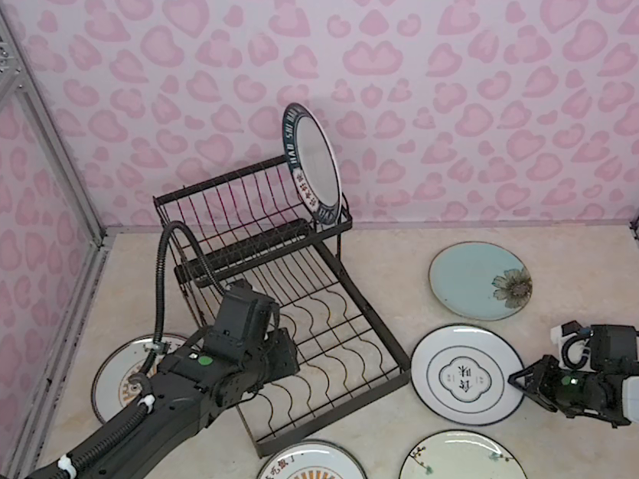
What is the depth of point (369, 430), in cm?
94.1
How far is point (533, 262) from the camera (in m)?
1.170
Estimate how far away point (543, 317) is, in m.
1.080
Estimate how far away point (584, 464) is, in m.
0.899
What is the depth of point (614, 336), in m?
0.801
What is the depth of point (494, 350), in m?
1.026
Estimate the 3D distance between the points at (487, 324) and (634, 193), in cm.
45.1
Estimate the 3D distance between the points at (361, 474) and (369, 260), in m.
0.462
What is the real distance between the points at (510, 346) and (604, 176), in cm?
43.6
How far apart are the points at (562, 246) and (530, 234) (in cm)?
7.0
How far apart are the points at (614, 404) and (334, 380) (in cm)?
43.7
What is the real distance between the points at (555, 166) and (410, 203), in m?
0.301
